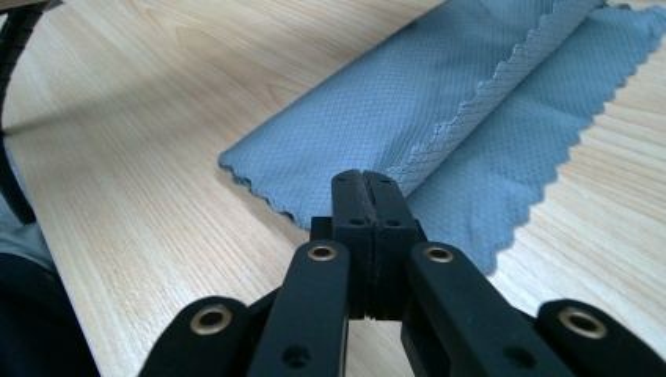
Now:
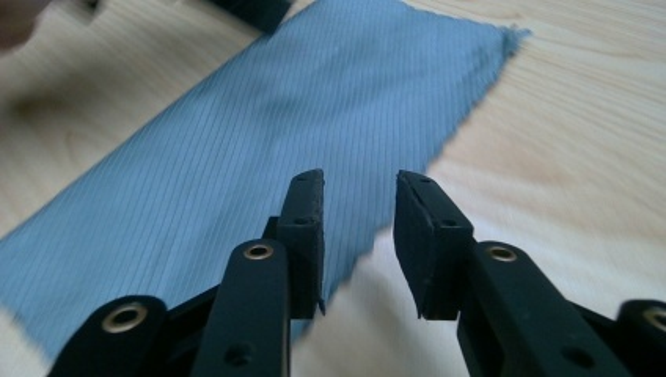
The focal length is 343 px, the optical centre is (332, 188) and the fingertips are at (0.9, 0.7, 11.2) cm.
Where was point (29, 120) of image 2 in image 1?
[235, 78]
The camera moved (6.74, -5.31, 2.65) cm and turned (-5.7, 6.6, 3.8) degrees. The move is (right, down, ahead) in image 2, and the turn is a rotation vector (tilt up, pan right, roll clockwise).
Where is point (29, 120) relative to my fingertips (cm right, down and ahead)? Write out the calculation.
In image 1: (235, 78)
Lens distortion: small
With the camera's turn undone = (235, 78) rotated by (5.7, -6.6, -3.8) degrees = (177, 42)
Disparity in x = 177 - 29 = 148 px
Pixels from centre = 177 - 332 = -155 px
Depth = (focal length * move right - pixels from centre * move ahead) / disparity = (343 * 6.74 - (-155) * 2.65) / 148 = (2311.82 - (-410.75)) / 148 = 2722.57 / 148 = 18.4 cm
Right of the camera ≈ -16.5 cm
Down from the camera ≈ -3.7 cm
Offset = (right, down, depth) - fingertips = (-16.5, -3.7, 18.4) - (0.9, 0.7, 11.2) = (-17.4, -4.4, 7.2) cm
Would closing now pinch that exact spot? no
